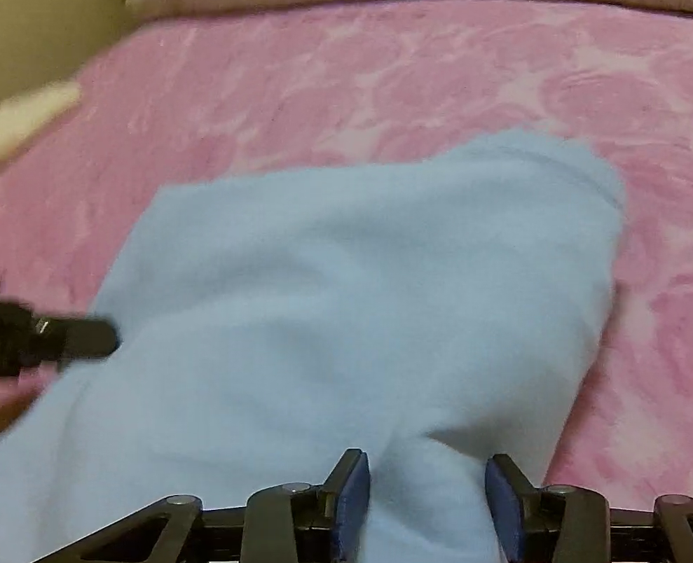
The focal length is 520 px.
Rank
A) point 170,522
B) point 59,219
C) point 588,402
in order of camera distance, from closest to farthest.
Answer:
point 170,522, point 588,402, point 59,219

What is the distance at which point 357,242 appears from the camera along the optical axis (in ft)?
0.611

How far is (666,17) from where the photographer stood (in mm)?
505

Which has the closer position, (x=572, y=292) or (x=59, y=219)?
(x=572, y=292)

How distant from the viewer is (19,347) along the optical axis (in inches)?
7.95

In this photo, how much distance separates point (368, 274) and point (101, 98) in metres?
0.723

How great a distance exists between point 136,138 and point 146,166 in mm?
94

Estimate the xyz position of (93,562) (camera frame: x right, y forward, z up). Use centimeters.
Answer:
(-3.9, 6.3, -3.9)

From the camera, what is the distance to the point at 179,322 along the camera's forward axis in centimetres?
18.4

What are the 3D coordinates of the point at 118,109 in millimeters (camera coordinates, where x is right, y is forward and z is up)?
(-310, 641, 237)

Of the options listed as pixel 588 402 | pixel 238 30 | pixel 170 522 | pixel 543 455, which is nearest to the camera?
pixel 170 522

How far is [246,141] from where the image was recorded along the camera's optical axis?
0.445m

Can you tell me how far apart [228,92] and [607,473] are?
54.2 cm

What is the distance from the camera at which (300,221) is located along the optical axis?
7.78 inches

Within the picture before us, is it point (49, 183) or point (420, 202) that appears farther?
point (49, 183)

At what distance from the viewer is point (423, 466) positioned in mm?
123

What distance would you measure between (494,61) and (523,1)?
0.756 ft

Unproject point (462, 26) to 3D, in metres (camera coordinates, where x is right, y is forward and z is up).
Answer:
(0.126, 0.560, 0.304)

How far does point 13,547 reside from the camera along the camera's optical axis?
0.447ft

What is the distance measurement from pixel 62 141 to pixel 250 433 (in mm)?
641

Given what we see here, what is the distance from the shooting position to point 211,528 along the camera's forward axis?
0.275 feet

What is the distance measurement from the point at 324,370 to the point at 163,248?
110 millimetres

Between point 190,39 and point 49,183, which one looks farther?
point 190,39
